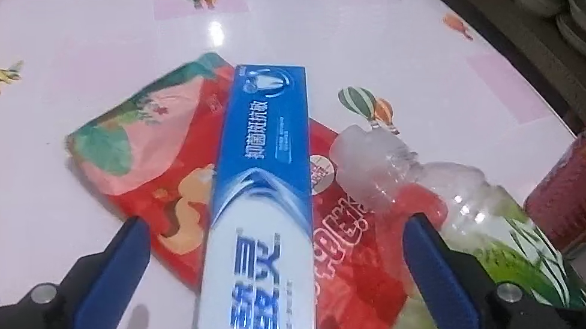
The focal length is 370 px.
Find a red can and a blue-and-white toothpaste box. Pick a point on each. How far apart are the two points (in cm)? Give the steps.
Red can: pixel (576, 192), depth: about 16.1 cm
Blue-and-white toothpaste box: pixel (261, 252), depth: about 14.9 cm
Difference across the image: about 18.2 cm
Depth difference = 16.1 - 14.9 = 1.2 cm
Straight-line distance = sqrt(difference across the image^2 + depth difference^2) = sqrt(18.2^2 + 1.2^2) = 18.2 cm
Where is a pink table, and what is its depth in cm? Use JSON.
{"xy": [36, 162], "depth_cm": 20.4}
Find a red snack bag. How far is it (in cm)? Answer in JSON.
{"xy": [150, 162], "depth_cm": 21.0}
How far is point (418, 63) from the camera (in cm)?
32.9
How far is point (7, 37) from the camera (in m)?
0.294
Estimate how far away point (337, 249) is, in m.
0.188
